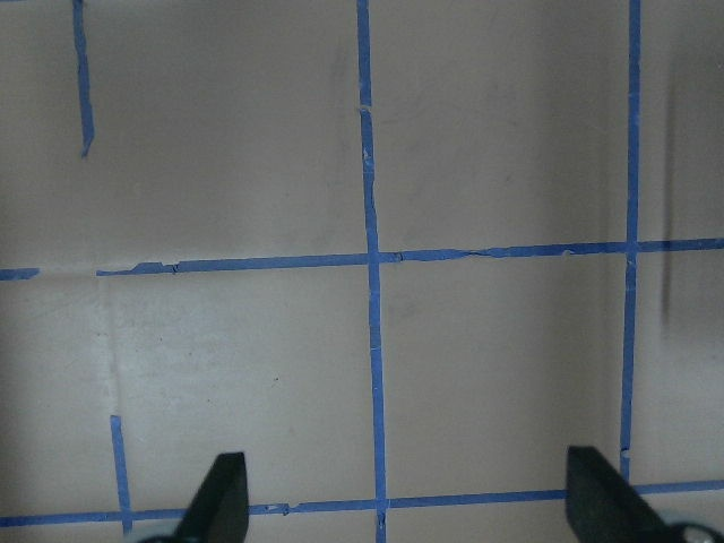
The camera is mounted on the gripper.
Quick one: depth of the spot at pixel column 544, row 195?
Somewhere near 47.2 centimeters.
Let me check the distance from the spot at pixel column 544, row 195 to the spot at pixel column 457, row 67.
approx 13.7 centimeters
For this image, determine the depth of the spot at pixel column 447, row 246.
Somewhere near 47.7 centimeters.
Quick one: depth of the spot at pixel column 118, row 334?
Depth: 48.0 centimeters.
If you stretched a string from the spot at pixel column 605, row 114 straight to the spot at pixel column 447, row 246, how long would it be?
Approximately 18.2 centimeters.
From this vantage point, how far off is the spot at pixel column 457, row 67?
Estimated at 45.6 centimeters.
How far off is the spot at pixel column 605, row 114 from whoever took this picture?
The spot at pixel column 605, row 114 sits about 46.4 centimeters away.
